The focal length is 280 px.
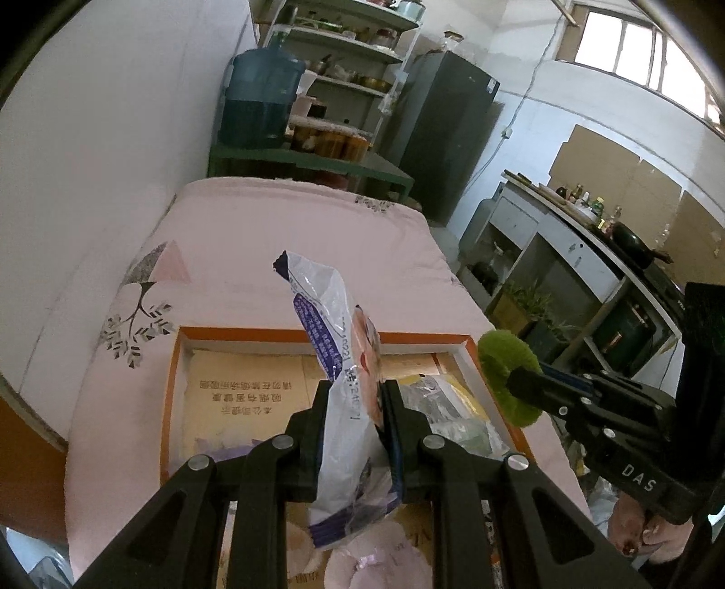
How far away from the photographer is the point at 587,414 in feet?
0.310

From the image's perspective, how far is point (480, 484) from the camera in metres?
0.064

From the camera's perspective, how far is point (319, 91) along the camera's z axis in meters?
1.586

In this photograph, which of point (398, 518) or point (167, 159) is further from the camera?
point (167, 159)

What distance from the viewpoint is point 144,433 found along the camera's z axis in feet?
0.486

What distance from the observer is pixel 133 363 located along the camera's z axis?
0.182m

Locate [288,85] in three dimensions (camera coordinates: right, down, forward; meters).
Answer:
(-0.248, -0.810, 0.702)

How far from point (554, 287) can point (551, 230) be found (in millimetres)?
411

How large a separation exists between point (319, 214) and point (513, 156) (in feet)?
6.791

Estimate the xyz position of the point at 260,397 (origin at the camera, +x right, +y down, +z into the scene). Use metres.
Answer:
(-0.079, 0.064, 0.208)

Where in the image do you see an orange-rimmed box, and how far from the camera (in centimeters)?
[272, 334], 22.3 centimeters

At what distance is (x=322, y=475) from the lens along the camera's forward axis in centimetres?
7.2

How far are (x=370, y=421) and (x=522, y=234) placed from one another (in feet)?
4.839

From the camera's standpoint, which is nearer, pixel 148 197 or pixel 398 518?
pixel 398 518

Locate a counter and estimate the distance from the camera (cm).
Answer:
(566,245), 96.3 cm

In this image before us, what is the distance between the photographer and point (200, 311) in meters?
0.252

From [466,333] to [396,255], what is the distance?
0.593 ft

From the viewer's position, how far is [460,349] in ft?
1.020

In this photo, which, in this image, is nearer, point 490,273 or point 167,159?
point 167,159
